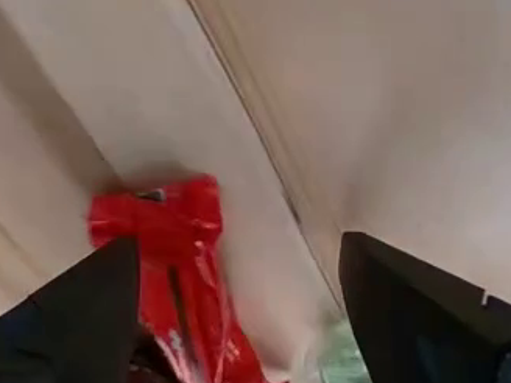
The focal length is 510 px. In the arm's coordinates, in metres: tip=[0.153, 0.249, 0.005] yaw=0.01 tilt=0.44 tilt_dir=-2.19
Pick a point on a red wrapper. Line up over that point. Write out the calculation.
Red wrapper: pixel (184, 274)
Spot straight below the gripper: (259, 220)
Gap right in the image ≈ -0.014 m
Gap up in the image ≈ -0.011 m
Image right, in the arm's axes = (cos(yaw), sin(yaw)) = (cos(0.01), sin(0.01)) = (1.000, 0.010)
Image up, in the arm's axes = (-sin(yaw), cos(yaw)) = (-0.010, 1.000)
Move = gap right × image right + gap up × image up = -0.014 × (1.000, 0.010) + (-0.011) × (-0.010, 1.000) = (-0.014, -0.011) m
Goal = tip + move = (0.153, 0.249) + (-0.014, -0.011) = (0.139, 0.238) m
Distance to move = √((-0.014)² + (-0.011)²) = 0.018 m
Already lined up (within 0.02 m)? 0.018 < 0.02, so yes
